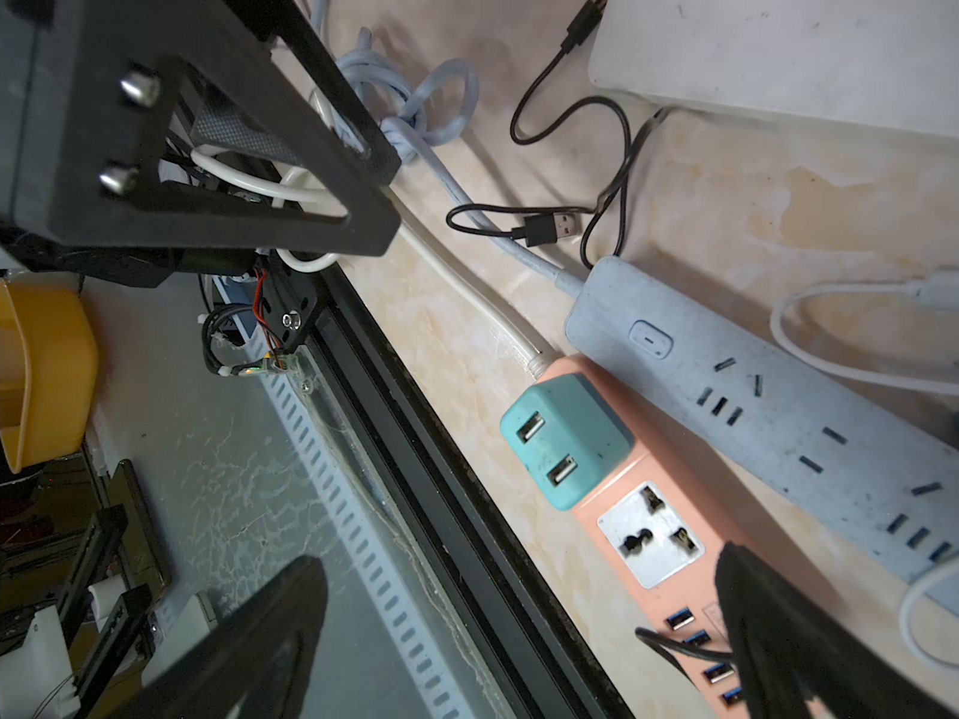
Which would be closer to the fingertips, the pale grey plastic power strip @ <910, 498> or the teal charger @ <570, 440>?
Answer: The teal charger
